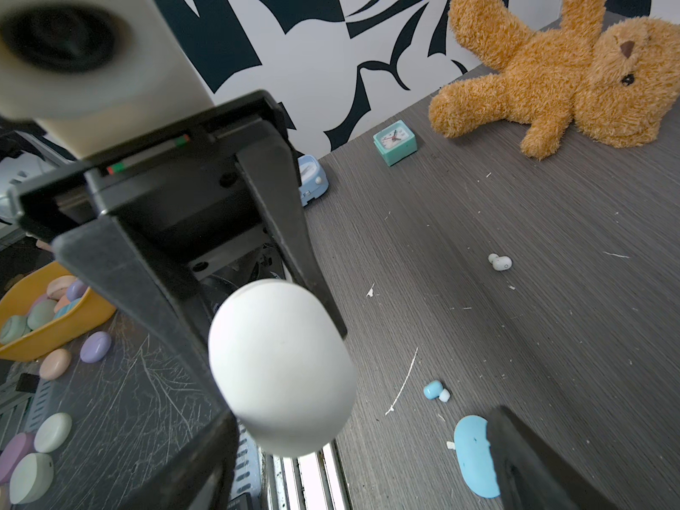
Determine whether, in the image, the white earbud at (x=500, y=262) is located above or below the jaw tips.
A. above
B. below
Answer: A
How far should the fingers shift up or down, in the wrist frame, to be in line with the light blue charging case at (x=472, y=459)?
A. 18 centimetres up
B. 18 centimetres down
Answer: B
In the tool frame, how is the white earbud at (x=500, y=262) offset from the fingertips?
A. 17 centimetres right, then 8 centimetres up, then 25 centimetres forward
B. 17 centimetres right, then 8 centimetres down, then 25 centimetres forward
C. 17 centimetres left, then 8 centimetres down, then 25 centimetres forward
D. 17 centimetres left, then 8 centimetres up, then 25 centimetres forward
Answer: B
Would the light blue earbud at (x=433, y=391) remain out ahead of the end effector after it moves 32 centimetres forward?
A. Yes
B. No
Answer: B
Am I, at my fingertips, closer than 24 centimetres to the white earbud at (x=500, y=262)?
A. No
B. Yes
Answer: A
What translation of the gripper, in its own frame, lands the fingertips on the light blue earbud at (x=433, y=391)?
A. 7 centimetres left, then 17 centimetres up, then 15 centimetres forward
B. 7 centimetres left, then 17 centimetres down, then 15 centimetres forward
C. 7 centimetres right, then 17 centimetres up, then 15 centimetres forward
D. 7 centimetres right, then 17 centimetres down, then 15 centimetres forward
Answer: D
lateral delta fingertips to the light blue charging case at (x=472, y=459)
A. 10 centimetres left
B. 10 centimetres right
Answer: B
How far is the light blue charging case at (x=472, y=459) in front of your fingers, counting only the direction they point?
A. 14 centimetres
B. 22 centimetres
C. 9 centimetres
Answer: C
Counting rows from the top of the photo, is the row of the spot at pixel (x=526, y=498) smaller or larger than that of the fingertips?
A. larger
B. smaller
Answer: A
